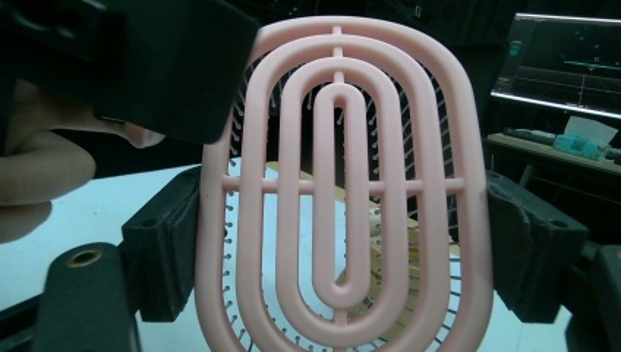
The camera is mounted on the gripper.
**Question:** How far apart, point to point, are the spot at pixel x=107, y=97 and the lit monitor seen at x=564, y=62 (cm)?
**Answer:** 167.3 centimetres.

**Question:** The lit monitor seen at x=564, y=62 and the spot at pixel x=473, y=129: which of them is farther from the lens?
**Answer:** The lit monitor seen at x=564, y=62.

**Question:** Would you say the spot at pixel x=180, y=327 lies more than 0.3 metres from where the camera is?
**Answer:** No.

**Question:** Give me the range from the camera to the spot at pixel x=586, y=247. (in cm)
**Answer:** 6.4 centimetres.

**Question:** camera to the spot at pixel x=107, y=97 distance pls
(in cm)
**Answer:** 7.5 centimetres.

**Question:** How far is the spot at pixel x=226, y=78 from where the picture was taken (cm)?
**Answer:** 7.8 centimetres.

